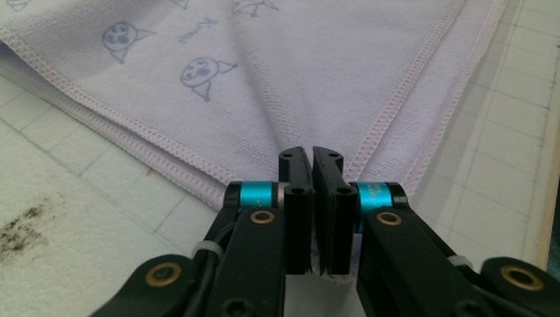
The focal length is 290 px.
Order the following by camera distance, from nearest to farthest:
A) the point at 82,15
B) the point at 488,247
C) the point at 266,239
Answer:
the point at 266,239
the point at 488,247
the point at 82,15

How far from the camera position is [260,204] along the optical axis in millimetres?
77

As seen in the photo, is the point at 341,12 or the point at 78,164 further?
the point at 341,12

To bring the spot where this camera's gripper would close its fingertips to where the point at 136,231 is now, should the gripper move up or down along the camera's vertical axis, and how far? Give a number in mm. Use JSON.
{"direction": "down", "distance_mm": 22}

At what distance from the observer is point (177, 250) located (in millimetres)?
104

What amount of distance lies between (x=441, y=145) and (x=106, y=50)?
6.87 inches

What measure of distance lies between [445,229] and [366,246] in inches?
2.16

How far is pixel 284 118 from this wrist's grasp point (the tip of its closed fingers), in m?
0.024

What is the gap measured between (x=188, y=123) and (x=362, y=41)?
10.7 centimetres

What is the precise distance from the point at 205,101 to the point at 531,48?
17.8 centimetres

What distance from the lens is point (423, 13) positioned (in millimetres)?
171

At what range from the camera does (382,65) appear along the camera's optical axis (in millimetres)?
145

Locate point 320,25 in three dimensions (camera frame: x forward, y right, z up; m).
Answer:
(0.170, 0.025, 0.079)

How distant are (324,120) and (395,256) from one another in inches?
2.91

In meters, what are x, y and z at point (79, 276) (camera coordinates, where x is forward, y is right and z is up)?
(0.101, -0.071, -0.042)

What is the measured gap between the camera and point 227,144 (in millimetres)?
113

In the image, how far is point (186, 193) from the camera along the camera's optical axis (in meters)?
0.113

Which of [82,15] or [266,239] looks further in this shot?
[82,15]

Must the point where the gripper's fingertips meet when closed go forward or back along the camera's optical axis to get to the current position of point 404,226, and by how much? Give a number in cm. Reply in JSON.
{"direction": "back", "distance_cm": 4.8}

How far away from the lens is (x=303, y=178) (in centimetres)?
8.1

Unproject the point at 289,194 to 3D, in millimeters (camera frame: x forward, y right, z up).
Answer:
(74, 3, -10)

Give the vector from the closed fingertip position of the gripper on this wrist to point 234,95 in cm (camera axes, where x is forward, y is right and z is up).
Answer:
(2.1, -3.1, 3.5)

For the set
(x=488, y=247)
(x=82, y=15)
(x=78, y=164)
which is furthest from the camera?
(x=82, y=15)

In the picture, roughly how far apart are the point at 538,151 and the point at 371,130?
7.4cm

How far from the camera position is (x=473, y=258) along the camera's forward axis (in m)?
0.098

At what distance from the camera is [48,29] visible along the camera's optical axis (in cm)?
14.4
